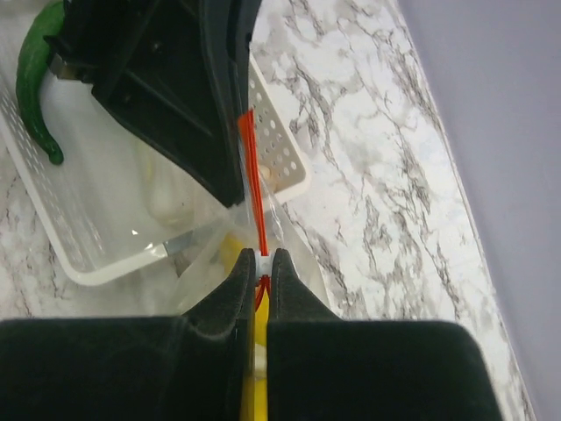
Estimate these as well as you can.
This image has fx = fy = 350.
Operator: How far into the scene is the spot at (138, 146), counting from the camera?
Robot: It's 13.7 inches away.
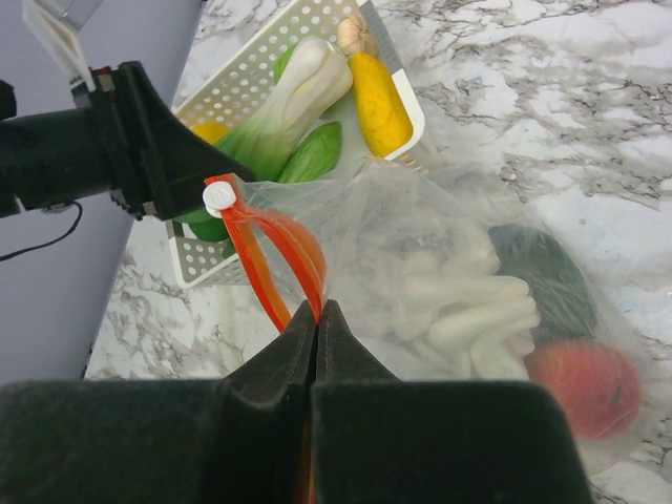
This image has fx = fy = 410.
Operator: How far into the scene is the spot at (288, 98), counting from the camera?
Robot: It's 14.9 inches away.
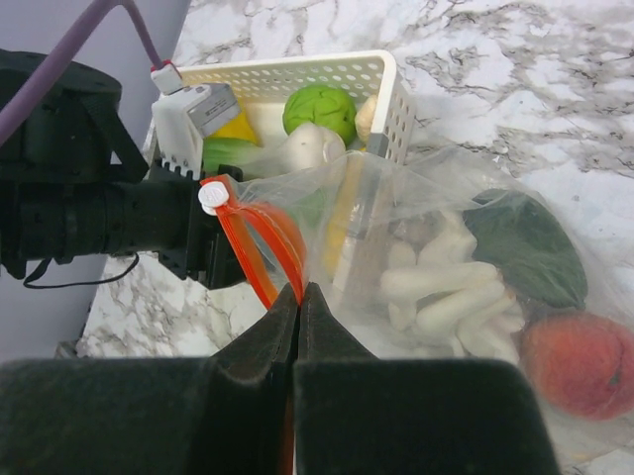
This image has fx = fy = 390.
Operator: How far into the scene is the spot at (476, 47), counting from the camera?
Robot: It's 13.3 inches away.
